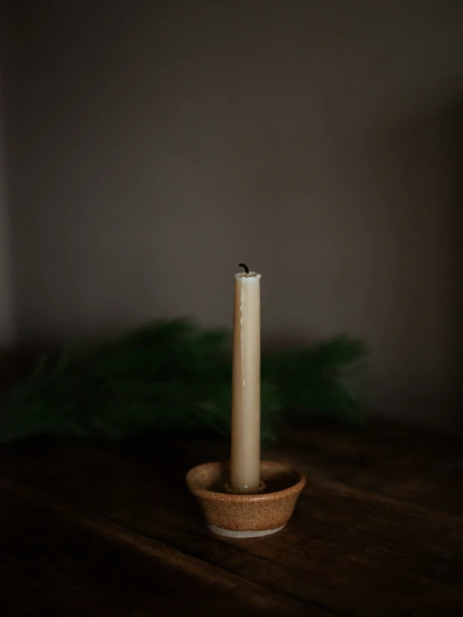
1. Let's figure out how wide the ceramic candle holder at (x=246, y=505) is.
~8.2 cm
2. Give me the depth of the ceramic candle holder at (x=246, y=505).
~81.8 cm
